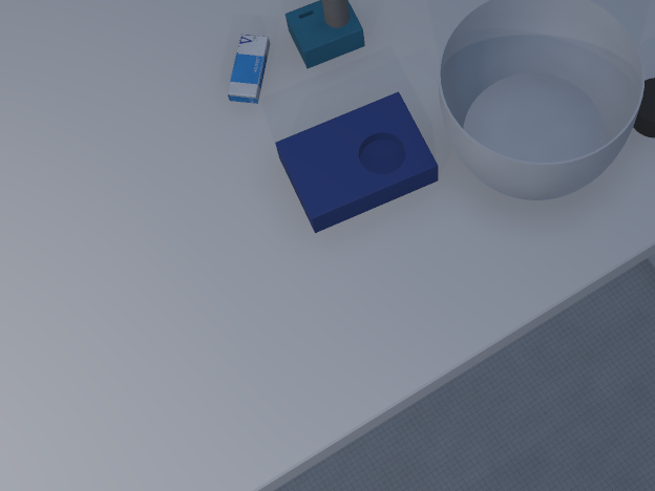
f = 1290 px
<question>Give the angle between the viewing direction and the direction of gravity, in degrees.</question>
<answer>24</answer>
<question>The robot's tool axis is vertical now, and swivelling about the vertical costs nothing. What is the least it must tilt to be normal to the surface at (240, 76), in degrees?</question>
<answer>0</answer>
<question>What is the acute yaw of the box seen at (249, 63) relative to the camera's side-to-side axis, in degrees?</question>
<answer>81</answer>
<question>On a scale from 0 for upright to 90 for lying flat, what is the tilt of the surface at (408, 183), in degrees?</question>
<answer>1</answer>
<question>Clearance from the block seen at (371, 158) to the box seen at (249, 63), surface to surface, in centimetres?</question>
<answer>6</answer>
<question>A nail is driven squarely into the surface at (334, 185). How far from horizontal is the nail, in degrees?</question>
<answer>90</answer>
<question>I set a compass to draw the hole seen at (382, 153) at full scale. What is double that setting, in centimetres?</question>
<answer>4</answer>
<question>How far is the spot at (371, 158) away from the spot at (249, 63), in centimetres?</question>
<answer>16</answer>
